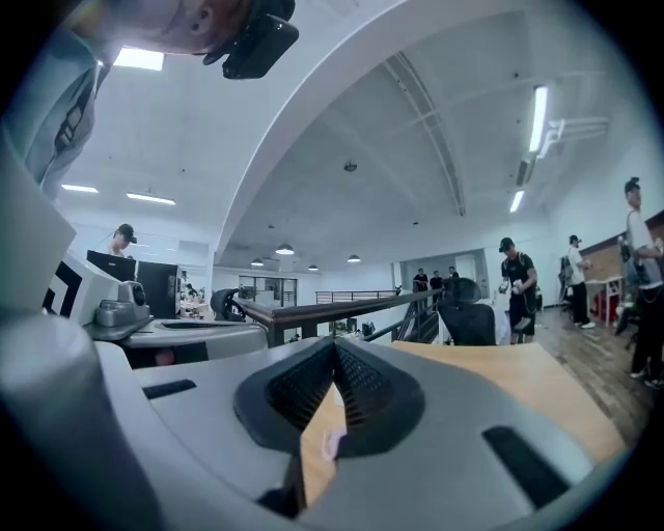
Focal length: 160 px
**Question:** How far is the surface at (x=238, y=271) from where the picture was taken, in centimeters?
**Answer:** About 607.0 centimeters.

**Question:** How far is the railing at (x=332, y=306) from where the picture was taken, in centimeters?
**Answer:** About 71.9 centimeters.

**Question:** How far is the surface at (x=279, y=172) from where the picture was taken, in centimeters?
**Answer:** About 317.4 centimeters.

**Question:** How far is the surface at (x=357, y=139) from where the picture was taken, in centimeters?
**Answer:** About 235.5 centimeters.

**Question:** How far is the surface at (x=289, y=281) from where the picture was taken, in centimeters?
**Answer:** About 650.8 centimeters.

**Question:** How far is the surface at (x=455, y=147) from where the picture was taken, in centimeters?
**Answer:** About 203.8 centimeters.

